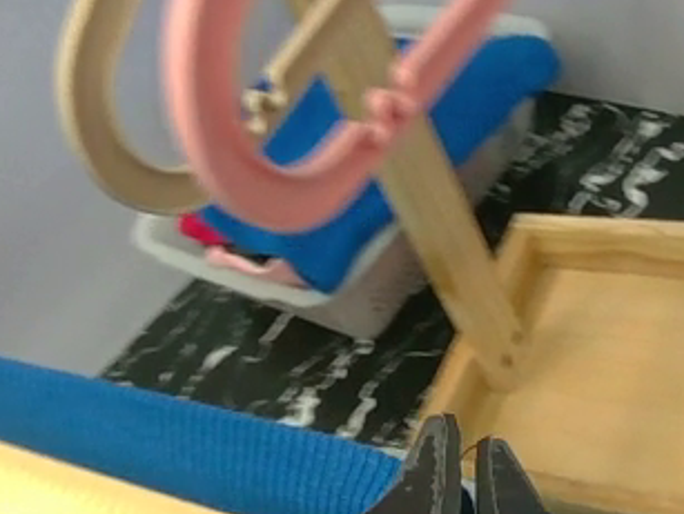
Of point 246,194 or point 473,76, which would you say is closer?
point 246,194

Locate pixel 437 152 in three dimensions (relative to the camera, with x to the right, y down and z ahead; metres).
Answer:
(0.059, -0.063, 0.533)

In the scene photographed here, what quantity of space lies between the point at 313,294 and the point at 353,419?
0.367 feet

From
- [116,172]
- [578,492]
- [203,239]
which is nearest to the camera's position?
[116,172]

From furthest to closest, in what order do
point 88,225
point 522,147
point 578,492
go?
point 88,225
point 522,147
point 578,492

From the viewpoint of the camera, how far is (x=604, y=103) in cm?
83.1

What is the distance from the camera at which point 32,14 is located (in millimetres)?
823

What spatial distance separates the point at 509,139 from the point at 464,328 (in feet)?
0.881

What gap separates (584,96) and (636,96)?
0.200 ft

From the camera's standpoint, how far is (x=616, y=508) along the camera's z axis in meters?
0.493

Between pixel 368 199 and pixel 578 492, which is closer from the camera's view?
pixel 578 492

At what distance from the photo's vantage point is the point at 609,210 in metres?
0.732

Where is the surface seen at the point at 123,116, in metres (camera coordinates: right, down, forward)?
(-0.208, -0.134, 0.907)

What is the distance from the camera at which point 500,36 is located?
77.0 cm

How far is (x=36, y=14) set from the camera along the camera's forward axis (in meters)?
0.824

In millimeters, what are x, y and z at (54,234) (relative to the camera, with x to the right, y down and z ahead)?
(-268, -19, 881)

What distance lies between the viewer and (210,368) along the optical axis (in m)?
0.809

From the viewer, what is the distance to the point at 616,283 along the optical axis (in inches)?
26.13

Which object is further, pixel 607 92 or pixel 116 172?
pixel 607 92

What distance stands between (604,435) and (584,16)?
1.281 feet

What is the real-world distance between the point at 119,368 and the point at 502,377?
40.4cm

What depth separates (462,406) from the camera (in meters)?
0.610

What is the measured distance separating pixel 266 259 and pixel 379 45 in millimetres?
250
